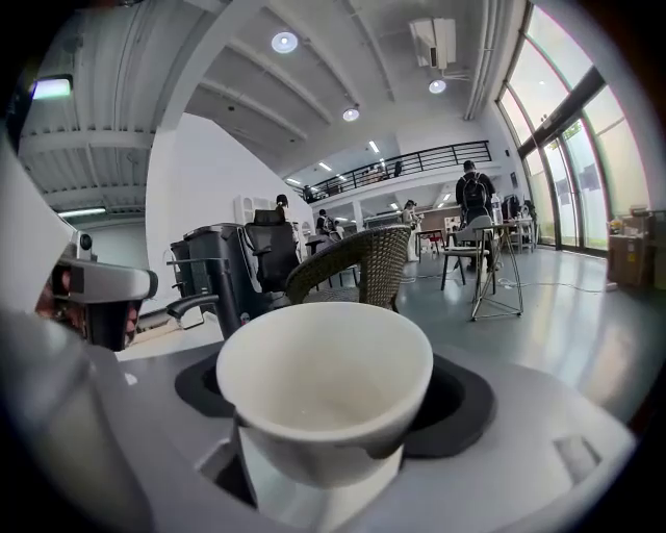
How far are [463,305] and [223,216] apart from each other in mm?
3538

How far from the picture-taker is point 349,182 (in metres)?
6.065

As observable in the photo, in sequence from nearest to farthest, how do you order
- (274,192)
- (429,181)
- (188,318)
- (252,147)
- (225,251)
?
(188,318)
(225,251)
(274,192)
(429,181)
(252,147)

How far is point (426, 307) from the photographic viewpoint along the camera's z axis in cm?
123.5

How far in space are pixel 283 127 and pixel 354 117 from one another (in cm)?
297.0

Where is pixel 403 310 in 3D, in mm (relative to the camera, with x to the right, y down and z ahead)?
(659, 421, 1278)

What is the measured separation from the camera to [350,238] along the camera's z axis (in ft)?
1.281

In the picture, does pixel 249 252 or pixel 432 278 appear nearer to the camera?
pixel 249 252

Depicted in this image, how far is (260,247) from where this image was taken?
1.395 m

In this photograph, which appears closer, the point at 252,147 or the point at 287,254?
the point at 287,254

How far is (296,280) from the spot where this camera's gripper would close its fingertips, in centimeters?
37.5

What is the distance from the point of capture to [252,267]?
5.350ft

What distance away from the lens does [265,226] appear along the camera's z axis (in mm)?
1514

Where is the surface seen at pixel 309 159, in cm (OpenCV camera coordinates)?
(-84.4, -468.7, 639.5)

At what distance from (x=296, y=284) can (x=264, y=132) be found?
287.19 inches

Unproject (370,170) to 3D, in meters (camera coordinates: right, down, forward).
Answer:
(1.704, -3.699, 5.645)

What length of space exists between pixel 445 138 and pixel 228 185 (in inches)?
263.56

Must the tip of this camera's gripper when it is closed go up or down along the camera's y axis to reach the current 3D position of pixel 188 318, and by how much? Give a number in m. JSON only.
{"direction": "down", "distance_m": 0.107}

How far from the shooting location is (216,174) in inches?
90.36

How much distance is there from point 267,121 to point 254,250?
20.552ft

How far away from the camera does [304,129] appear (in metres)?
5.565

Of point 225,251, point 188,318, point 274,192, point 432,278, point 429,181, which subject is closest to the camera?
point 188,318

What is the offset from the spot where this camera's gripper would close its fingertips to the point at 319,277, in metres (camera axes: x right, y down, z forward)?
(-0.016, -0.012, 0.332)

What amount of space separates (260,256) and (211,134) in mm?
3119

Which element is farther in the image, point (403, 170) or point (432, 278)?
point (403, 170)

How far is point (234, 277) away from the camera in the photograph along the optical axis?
1386mm

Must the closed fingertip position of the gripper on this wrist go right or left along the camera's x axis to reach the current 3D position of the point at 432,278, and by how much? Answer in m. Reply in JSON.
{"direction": "right", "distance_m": 1.494}
